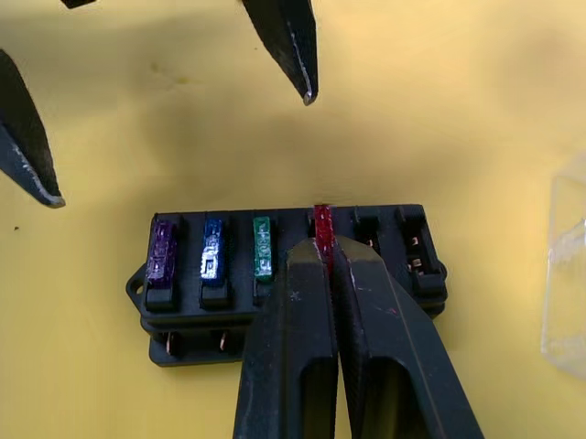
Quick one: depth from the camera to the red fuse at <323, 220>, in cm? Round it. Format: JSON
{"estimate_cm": 11}

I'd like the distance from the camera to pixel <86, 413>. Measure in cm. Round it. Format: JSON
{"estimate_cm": 10}

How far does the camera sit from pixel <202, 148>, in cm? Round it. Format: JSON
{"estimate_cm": 16}

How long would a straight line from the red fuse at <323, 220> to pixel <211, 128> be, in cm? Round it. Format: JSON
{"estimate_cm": 9}

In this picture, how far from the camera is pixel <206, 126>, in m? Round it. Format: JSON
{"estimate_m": 0.16}

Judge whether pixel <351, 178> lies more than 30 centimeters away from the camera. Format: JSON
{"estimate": false}

